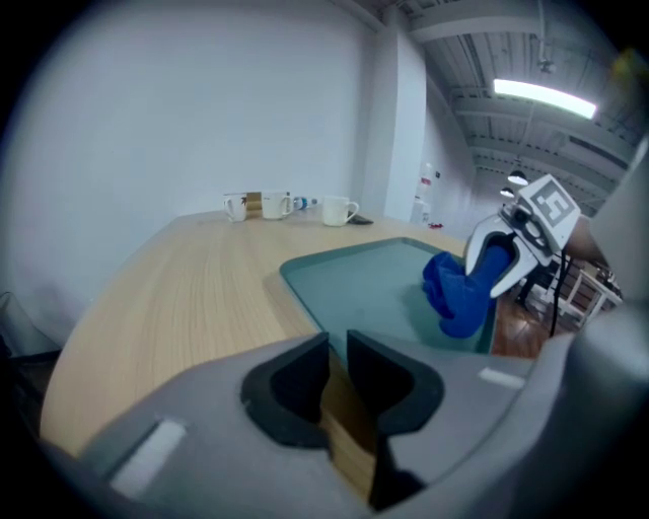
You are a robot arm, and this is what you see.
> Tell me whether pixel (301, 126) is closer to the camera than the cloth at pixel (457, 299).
nope
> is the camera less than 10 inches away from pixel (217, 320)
yep
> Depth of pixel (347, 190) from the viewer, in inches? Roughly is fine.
about 44 inches
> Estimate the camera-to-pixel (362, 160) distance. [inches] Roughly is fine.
about 42 inches
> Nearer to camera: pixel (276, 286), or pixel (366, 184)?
pixel (276, 286)
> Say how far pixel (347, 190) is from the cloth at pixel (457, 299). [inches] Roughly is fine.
about 45 inches
